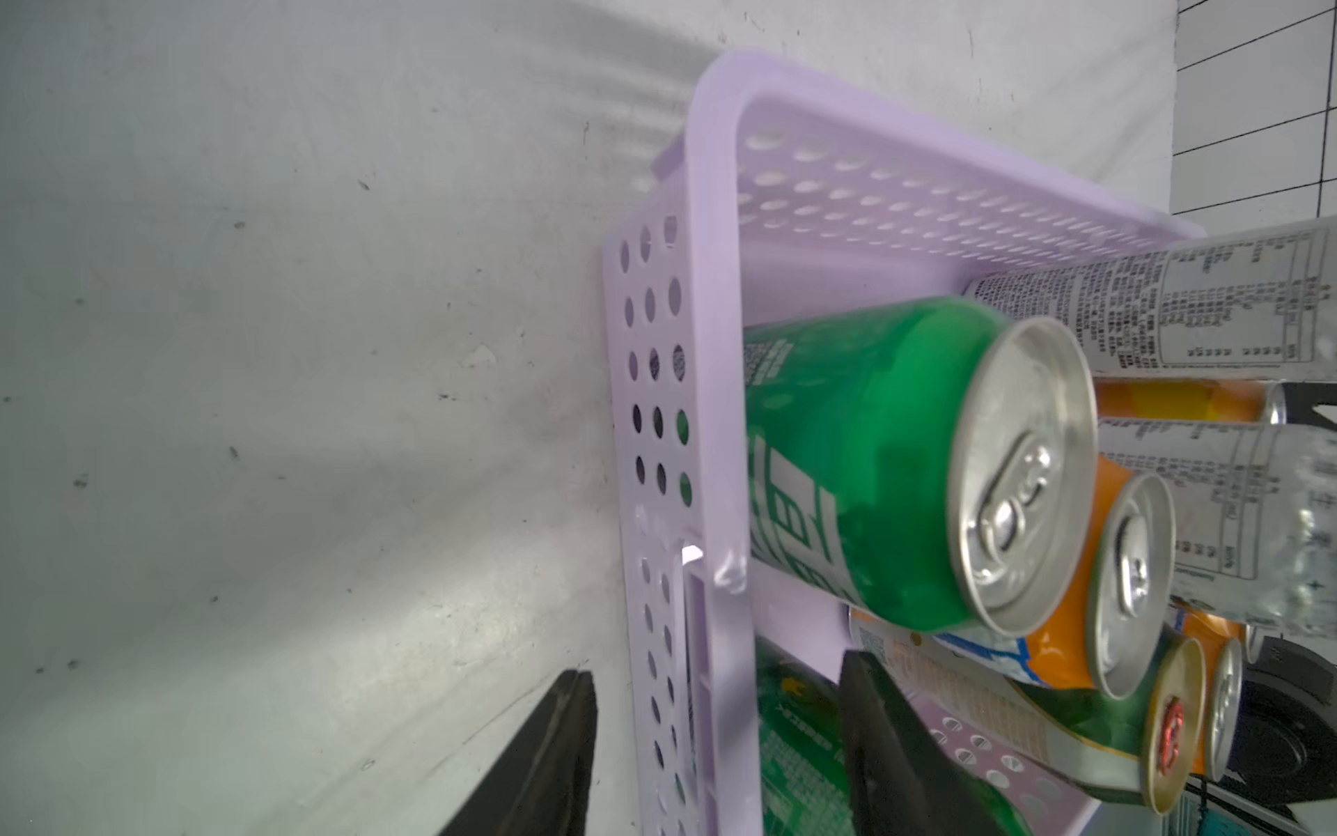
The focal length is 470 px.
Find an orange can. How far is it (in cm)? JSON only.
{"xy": [1093, 646], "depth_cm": 11.0}
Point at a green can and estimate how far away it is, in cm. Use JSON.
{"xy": [921, 410], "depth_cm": 9.1}
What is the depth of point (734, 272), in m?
0.092
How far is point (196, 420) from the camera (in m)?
0.104
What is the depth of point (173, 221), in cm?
10.0
